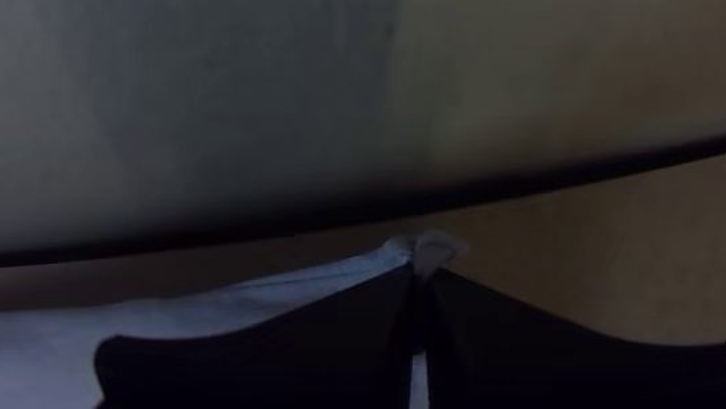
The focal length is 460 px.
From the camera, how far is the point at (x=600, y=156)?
~18.3 cm
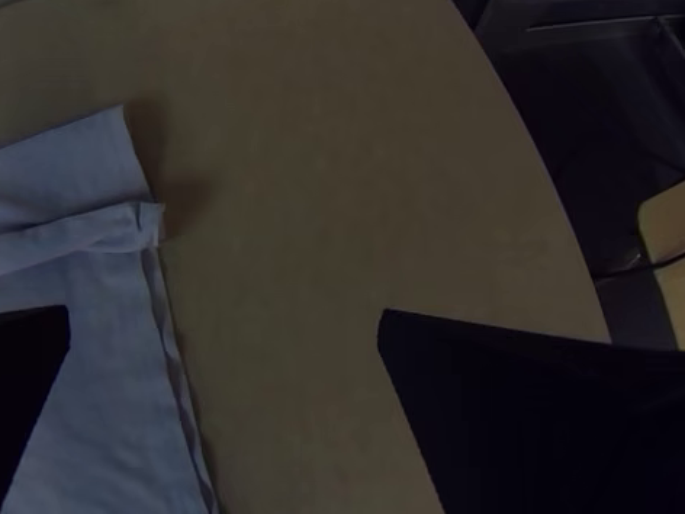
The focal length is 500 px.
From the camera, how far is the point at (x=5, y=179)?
~29.9 cm
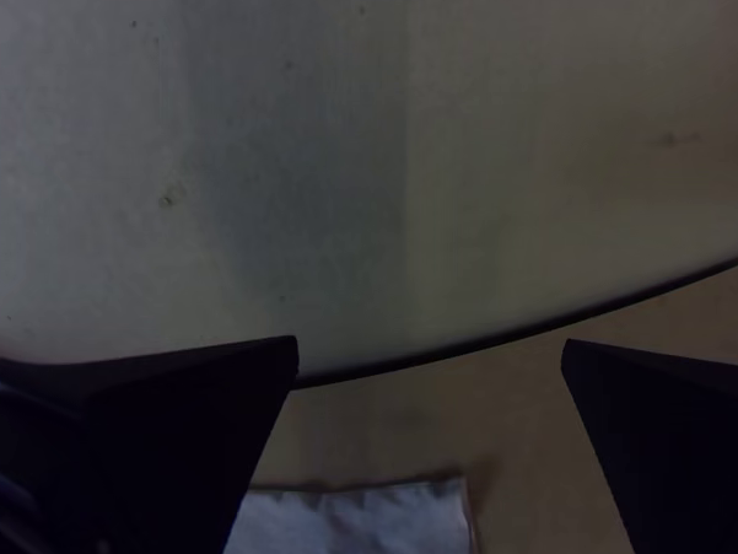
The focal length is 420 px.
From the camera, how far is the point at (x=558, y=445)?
~23.7 cm
